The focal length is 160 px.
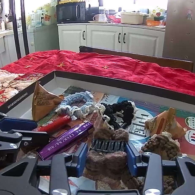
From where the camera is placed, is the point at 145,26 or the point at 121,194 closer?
the point at 121,194

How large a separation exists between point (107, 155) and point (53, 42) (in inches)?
88.98

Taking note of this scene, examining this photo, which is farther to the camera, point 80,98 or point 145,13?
point 145,13

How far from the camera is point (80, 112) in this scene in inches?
8.93

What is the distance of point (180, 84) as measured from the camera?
34.8 centimetres

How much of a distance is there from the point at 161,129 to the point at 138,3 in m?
2.04

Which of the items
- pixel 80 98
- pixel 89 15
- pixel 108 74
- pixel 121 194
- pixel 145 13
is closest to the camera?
pixel 121 194

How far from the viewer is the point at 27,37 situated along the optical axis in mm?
1794

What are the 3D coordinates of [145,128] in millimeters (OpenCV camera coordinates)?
(67, 44, 213)

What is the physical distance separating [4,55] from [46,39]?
1110 millimetres

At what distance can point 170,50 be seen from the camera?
3.662ft

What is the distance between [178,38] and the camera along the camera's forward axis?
1.03 metres

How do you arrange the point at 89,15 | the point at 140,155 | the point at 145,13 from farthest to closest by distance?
the point at 89,15, the point at 145,13, the point at 140,155

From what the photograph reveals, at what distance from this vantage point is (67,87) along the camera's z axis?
12.67 inches

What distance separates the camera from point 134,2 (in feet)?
5.78

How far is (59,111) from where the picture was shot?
22.9cm

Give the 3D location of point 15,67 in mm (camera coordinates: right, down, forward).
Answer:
(-280, -105, 481)

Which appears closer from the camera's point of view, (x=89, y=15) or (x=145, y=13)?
(x=145, y=13)

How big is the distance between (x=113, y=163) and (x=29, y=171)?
0.300 feet

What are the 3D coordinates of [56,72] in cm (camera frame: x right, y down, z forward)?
(-8.5, -5.3, 32.2)

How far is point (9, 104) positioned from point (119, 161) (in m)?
0.20

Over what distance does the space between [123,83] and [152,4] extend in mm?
1858

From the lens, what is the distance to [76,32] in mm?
1835
